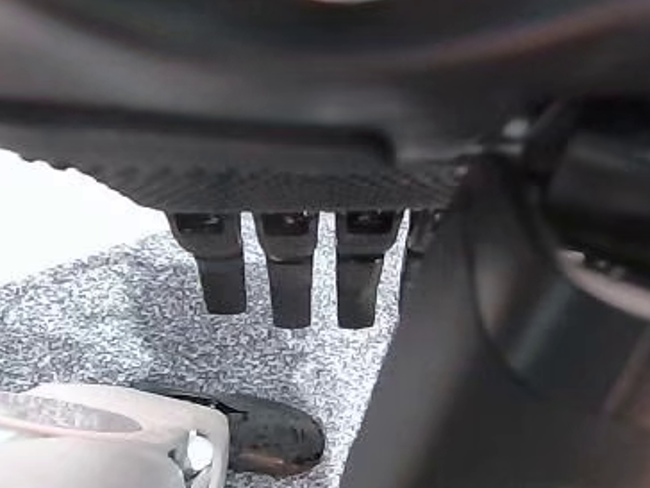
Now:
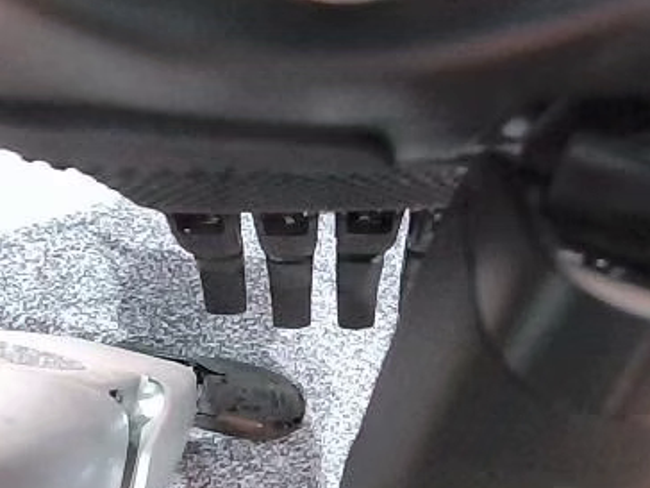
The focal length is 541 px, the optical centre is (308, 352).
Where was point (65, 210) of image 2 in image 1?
[86, 250]
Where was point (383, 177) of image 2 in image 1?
on the gripper
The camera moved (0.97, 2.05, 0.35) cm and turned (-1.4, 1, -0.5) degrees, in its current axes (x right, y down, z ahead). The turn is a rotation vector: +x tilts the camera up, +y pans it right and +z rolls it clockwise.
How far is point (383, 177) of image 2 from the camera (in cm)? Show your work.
Same point in image 1: it moves with the camera, so can't triangulate
Estimated depth ≈ 6.7 cm
